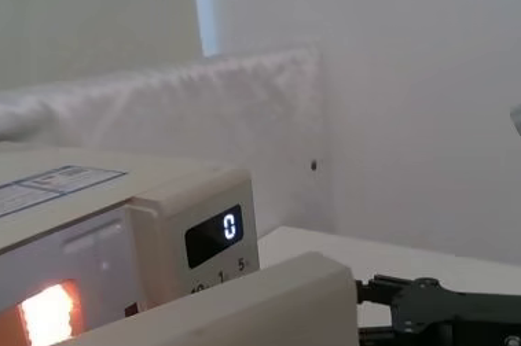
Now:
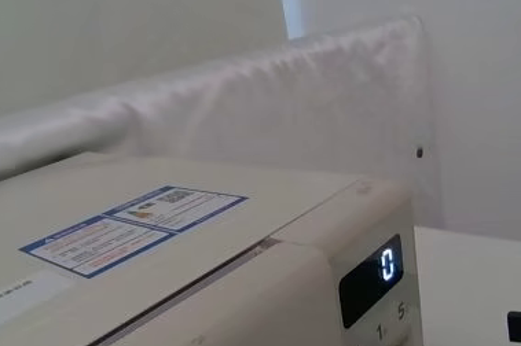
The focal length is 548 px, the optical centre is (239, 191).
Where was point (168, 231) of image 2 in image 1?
[61, 192]
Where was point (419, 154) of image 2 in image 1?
[313, 167]
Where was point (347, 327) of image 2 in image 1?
[191, 267]
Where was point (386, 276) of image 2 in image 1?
[228, 235]
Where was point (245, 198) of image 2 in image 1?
[126, 173]
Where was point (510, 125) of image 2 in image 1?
[389, 145]
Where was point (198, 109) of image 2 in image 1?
[109, 111]
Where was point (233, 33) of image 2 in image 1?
[151, 48]
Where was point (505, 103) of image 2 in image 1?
[385, 126]
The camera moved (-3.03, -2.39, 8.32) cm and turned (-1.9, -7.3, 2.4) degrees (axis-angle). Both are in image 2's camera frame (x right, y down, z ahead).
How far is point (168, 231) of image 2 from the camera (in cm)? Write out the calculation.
In image 1: (61, 192)
Lens distortion: small
Corrected for the turn = (61, 192) rotated by (1.9, 7.3, -2.4) degrees = (135, 180)
Disparity in y = 180 − 231 = -51 px
Pixels from centre = 180 − 191 = -11 px
Depth = (focal length × move down − pixels from centre × move ahead) / disparity = (548 × (-2.39) − (-11) × 8.32) / (-51) = (-1309.72 − (-91.52)) / (-51) = -1218.2 / (-51) = 23.9 cm
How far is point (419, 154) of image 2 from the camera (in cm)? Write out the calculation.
In image 1: (313, 167)
Lens distortion: small
Corrected for the turn = (313, 167) rotated by (1.9, 7.3, -2.4) degrees = (384, 143)
Disparity in x = 384 − 419 = -35 px
Pixels from centre = 384 − 239 = 145 px
Depth = (focal length × move right − pixels from centre × move ahead) / disparity = (548 × (-3.03) − 145 × 8.32) / (-35) = (-1660.44 − 1206.4) / (-35) = -2866.84 / (-35) = 81.9 cm
